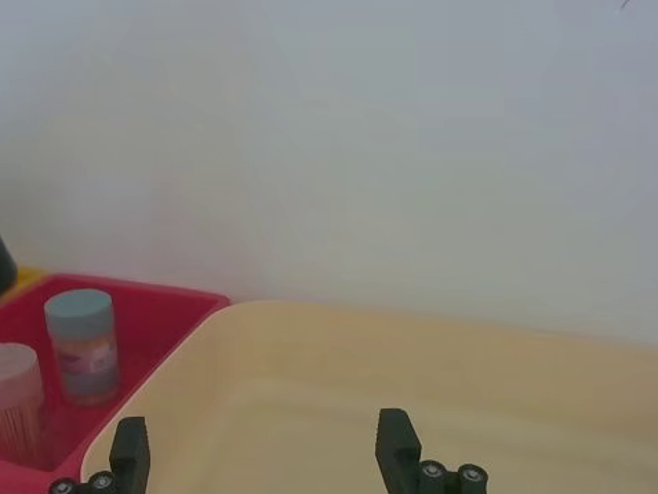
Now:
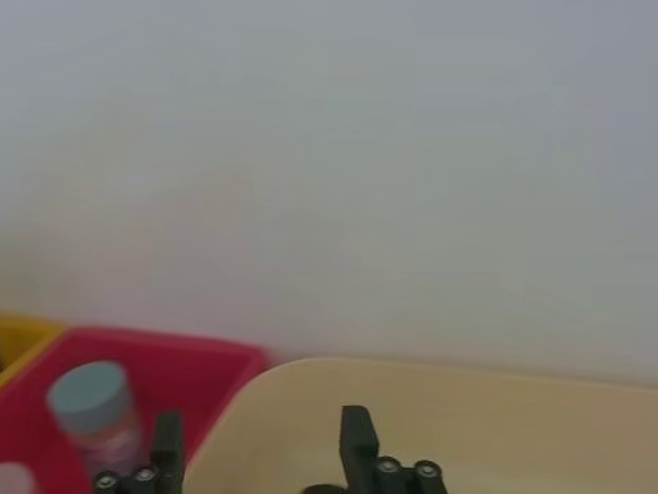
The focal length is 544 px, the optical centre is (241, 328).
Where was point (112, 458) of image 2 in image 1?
[94, 368]
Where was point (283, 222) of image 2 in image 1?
[258, 190]
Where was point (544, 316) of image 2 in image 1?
[446, 277]
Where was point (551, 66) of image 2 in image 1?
[460, 90]
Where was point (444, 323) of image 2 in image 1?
[374, 282]
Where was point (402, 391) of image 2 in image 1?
[337, 332]
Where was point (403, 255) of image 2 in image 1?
[348, 223]
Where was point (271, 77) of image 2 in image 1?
[267, 73]
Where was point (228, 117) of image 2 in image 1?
[228, 100]
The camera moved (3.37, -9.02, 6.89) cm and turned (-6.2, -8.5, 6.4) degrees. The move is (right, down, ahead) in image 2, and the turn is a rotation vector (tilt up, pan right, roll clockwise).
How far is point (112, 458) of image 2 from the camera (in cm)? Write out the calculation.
Same point in image 1: (94, 368)
Lens distortion: small
Without the rotation = (94, 368) rotated by (6.2, 8.5, -6.4) degrees = (180, 320)
Disparity in y = 320 - 458 = -138 px
Pixels from centre = 320 - 328 = -8 px
Depth = (focal length * move down - pixels from centre * move ahead) / disparity = (544 * (-9.02) - (-8) * 6.89) / (-138) = (-4906.88 - (-55.12)) / (-138) = -4851.76 / (-138) = 35.2 cm
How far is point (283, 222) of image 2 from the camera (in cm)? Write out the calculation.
Same point in image 1: (258, 190)
Lens distortion: small
Without the rotation = (258, 190) rotated by (6.2, 8.5, -6.4) degrees = (322, 117)
Disparity in y = 117 - 222 = -105 px
Pixels from centre = 117 - 328 = -211 px
Depth = (focal length * move down - pixels from centre * move ahead) / disparity = (544 * (-9.02) - (-211) * 6.89) / (-105) = (-4906.88 - (-1453.79)) / (-105) = -3453.09 / (-105) = 32.9 cm
